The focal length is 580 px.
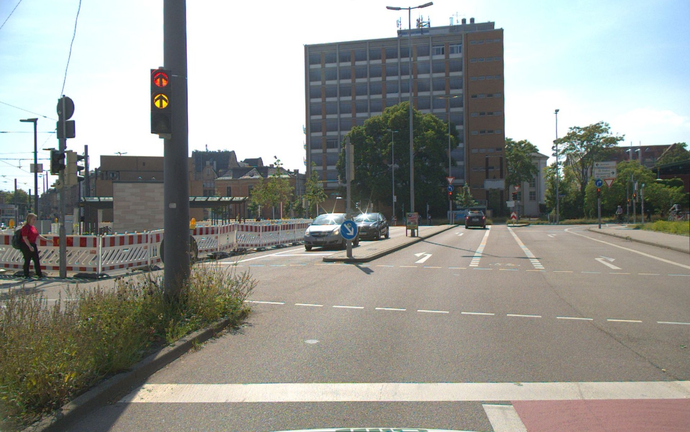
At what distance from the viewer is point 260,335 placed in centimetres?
729

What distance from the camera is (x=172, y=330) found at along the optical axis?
643 cm

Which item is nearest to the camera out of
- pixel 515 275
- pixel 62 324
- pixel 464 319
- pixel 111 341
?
pixel 62 324

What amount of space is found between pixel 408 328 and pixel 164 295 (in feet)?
10.7

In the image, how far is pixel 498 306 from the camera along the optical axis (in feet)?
31.5

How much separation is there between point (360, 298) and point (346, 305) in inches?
31.3

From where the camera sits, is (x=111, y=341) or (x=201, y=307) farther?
(x=201, y=307)

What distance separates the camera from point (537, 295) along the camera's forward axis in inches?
432

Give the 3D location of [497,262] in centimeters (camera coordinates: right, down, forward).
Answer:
(442, 145, 1745)

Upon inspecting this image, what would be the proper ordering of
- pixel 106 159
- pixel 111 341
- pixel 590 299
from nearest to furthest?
pixel 111 341 < pixel 590 299 < pixel 106 159

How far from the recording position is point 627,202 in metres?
76.2

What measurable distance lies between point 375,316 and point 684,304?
545 centimetres

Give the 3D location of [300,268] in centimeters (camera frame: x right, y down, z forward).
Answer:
(-135, 146, 1581)

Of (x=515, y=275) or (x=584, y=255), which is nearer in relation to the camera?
(x=515, y=275)

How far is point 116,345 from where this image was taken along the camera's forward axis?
512cm

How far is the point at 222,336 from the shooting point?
7.11 metres

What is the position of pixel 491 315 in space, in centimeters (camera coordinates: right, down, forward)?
(214, 149, 879)

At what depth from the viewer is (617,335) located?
24.3 feet

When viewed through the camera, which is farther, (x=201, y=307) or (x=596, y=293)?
(x=596, y=293)

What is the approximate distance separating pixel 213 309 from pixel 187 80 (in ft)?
9.70

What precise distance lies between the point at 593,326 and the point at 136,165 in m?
58.9

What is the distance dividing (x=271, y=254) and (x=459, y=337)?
15716 millimetres

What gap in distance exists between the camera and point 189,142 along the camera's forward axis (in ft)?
25.2
